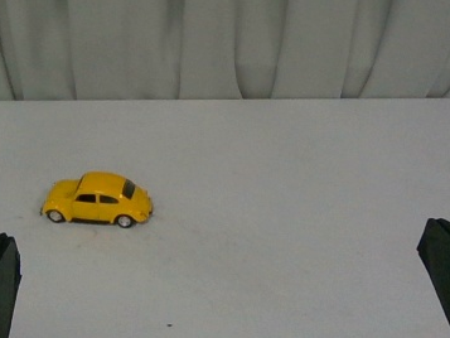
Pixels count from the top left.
sideways alignment to the yellow beetle toy at pixel (98, 201) (millimetres): left 63
forward gap from the jaw tips along the gripper's axis to the yellow beetle toy at pixel (98, 201) (millimetres): 288
